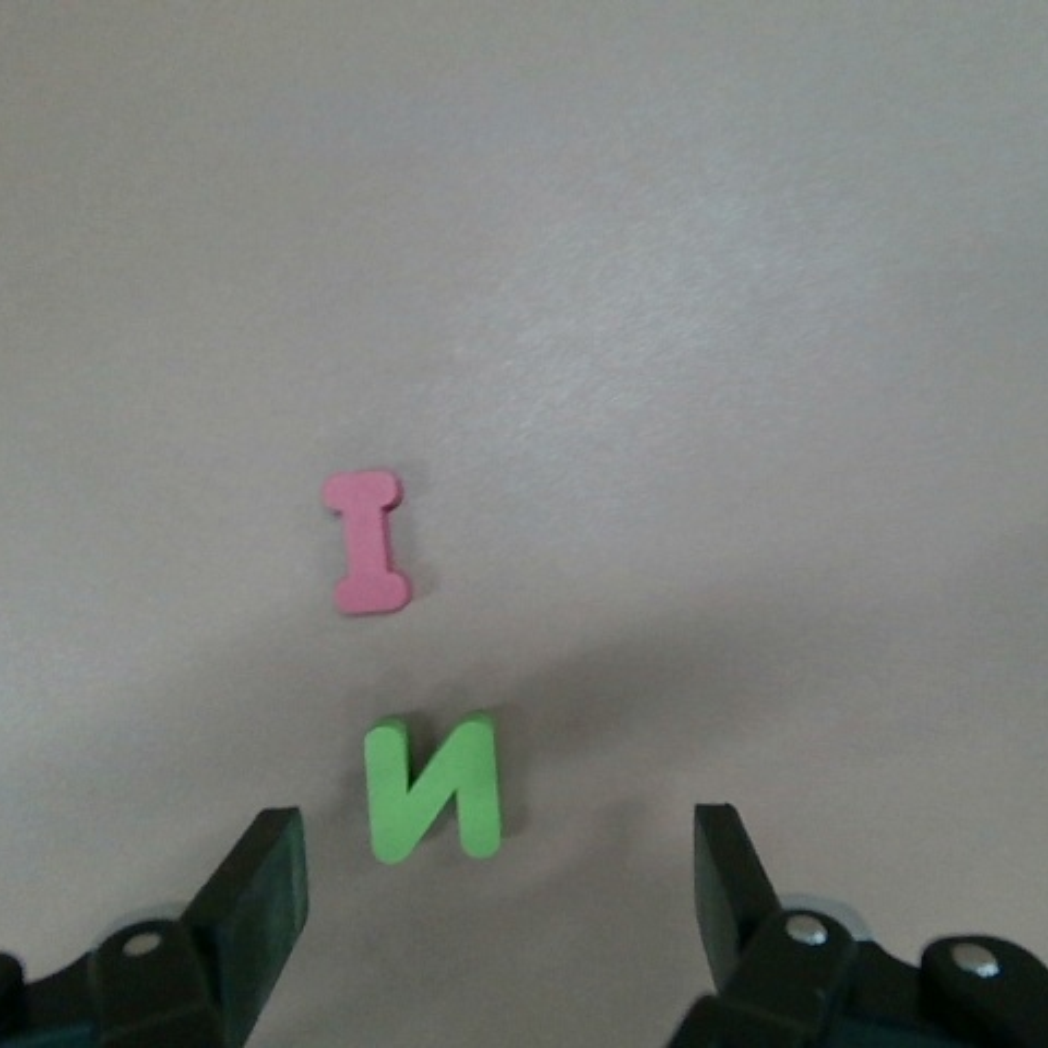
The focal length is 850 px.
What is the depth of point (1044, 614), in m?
0.201
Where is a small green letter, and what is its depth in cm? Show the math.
Location: (459, 773)
Endpoints: (367, 792), (496, 784)
Span in the image = √((496 − 367)² + (792 − 784)²) = 129 px
Actual span ≈ 2.9 cm
Distance = focal length × actual span ÷ span in the image = 850 × 2.9 ÷ 129 = 19.1 cm
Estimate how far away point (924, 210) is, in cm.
19.8
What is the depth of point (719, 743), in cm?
20.1
